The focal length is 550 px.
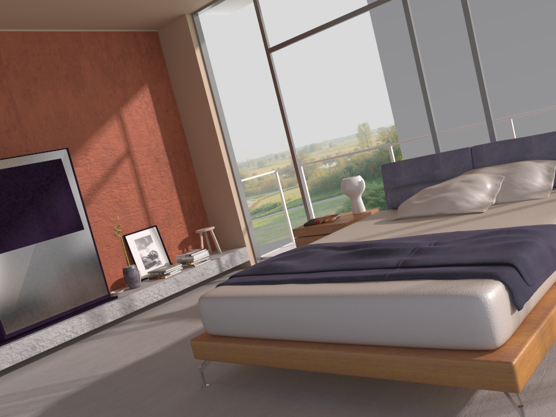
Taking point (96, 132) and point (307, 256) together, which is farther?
point (96, 132)

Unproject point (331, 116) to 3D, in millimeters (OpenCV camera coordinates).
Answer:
(2340, -4024, 24149)

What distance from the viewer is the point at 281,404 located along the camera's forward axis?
289 cm

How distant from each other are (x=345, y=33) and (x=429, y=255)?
22.8 meters

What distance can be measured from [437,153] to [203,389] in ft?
8.85

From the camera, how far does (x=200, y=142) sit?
22.7ft

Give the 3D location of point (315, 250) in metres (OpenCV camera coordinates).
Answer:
(0.24, 0.28, 3.60)

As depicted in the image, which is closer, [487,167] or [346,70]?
[487,167]

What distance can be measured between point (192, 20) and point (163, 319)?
3.58 m

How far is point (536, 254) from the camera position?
2474mm

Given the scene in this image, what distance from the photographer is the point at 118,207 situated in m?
6.26

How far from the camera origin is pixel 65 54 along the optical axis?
601cm

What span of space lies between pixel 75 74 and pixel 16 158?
1.41m

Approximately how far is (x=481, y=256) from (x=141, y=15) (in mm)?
5039

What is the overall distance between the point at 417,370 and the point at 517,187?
6.49 feet

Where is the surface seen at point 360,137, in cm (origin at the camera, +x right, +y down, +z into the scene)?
(363, -313, 2439)

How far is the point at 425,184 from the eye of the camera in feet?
14.8

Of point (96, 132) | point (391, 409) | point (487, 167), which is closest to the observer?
point (391, 409)

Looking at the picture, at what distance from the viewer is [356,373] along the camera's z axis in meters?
2.56

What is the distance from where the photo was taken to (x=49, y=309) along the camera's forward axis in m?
5.06

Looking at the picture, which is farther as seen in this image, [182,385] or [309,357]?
[182,385]

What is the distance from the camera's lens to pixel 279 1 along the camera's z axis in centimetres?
2353

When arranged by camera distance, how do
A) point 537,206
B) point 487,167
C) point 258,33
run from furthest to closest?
1. point 258,33
2. point 487,167
3. point 537,206
